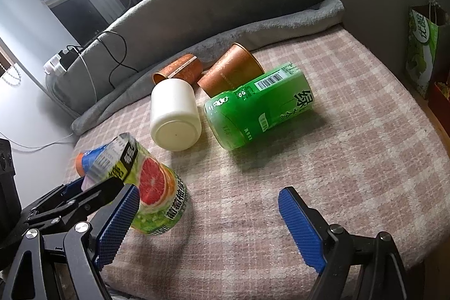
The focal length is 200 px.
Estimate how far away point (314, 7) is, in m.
0.284
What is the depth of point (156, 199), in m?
0.175
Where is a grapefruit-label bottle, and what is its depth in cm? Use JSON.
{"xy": [162, 192], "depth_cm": 18.1}
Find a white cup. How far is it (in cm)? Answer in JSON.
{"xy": [175, 122], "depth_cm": 23.6}
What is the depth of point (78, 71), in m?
0.455
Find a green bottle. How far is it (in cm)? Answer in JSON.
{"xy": [240, 114], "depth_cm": 19.2}
